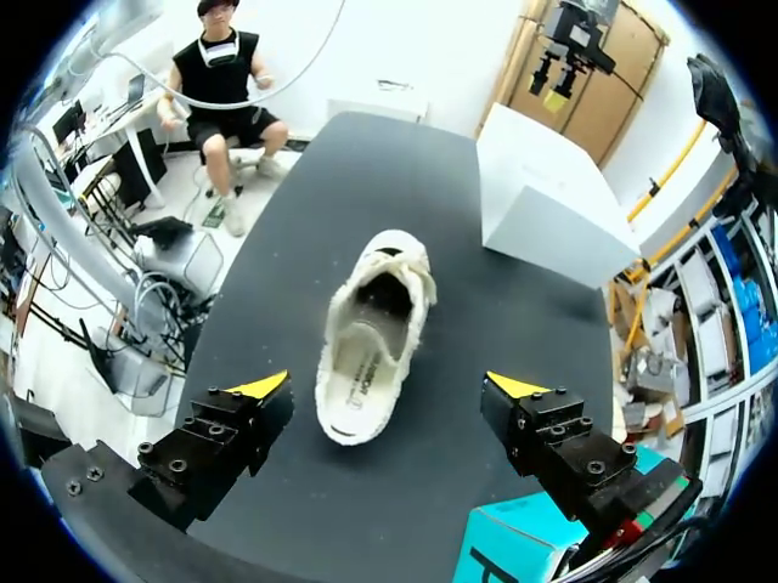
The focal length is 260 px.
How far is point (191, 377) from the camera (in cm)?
23.9
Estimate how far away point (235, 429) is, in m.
0.061
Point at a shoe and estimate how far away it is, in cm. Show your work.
Location: (377, 316)
Edge pixels: (327, 320), (412, 353)
Size in pixels = √((412 - 327)² + (353 - 320)²) = 91 px
True size ≈ 8.2 cm
Depth = focal length × true size / size in pixels = 260 × 8.2 / 91 = 23.4 cm
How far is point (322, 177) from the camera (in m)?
0.432
